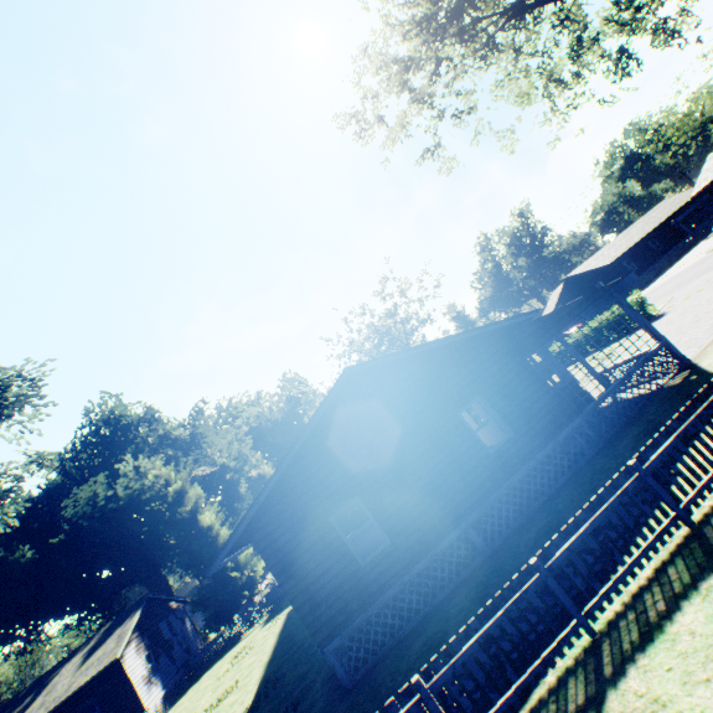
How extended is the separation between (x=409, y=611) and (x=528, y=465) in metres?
5.60

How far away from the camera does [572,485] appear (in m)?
11.6

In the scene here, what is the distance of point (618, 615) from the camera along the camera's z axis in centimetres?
615

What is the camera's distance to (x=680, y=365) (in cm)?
1365

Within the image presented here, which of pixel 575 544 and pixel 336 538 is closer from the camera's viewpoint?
pixel 575 544

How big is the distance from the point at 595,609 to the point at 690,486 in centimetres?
275

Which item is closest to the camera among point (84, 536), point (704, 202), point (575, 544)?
point (575, 544)

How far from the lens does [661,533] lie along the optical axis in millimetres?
6670

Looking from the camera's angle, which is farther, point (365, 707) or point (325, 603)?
point (325, 603)

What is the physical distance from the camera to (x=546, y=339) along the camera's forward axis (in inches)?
514

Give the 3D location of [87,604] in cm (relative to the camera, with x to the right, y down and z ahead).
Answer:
(-2311, 2133, 3428)

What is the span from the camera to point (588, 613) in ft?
20.5

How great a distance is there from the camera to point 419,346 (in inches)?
498

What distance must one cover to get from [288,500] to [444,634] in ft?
16.9

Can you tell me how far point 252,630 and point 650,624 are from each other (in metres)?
30.7

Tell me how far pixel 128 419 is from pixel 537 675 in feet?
173

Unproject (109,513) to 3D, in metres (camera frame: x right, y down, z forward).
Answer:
(-21.99, 14.06, 35.45)

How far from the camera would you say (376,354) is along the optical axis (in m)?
61.6

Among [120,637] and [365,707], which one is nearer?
[365,707]

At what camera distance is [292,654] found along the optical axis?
16.7 meters

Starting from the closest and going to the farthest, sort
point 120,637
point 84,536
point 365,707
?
point 365,707 → point 120,637 → point 84,536

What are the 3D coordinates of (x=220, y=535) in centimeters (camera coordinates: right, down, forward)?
(-1201, 1576, 3514)

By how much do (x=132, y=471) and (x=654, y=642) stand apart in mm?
47033
